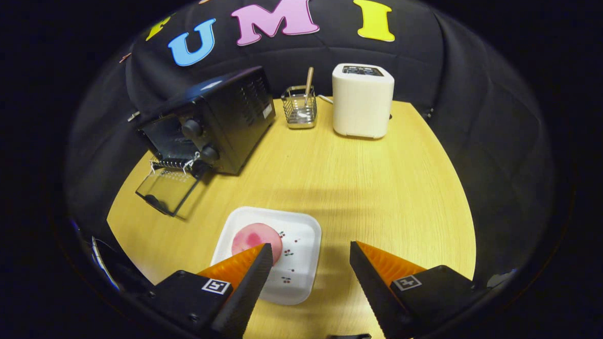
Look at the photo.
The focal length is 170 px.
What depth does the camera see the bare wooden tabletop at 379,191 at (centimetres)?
Approximately 25.0 centimetres
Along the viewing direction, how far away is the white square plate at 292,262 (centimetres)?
Approximately 19.2 centimetres
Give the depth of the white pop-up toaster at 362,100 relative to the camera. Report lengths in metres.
Approximately 0.281 metres
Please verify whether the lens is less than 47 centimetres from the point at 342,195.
Yes
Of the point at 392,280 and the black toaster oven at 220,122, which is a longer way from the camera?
The black toaster oven at 220,122
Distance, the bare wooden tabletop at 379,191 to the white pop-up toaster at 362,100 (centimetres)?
Approximately 19.7 centimetres
